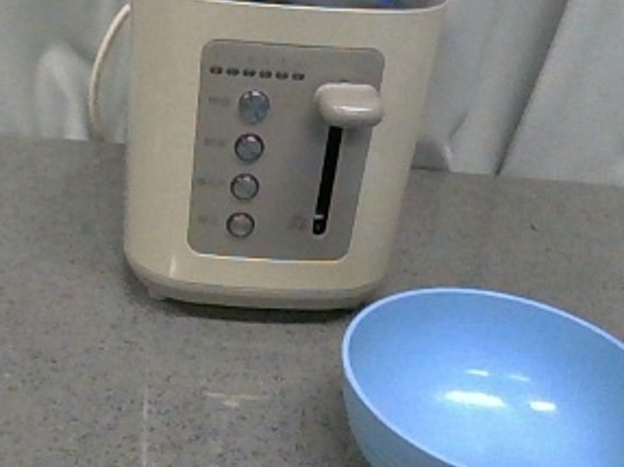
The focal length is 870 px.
measured depth of the point at column 16, row 183 ... 62.4 centimeters
the point at column 507, row 168 depth estimate ... 75.0 centimeters
nearest to cam (the point at column 440, row 272|the point at column 472, row 359) ... The point at column 472, row 359
the point at column 388, row 192 depth estimate ... 46.9 centimeters
the point at column 192, row 35 distance from lens ... 41.6 centimeters
camera depth of the point at column 412, row 11 ... 43.2 centimeters
Euclidean distance the point at column 16, row 183 to the point at column 507, row 168 ... 39.4 centimeters
true distance the point at column 472, row 359 to the point at column 192, row 35 ... 20.9 centimeters
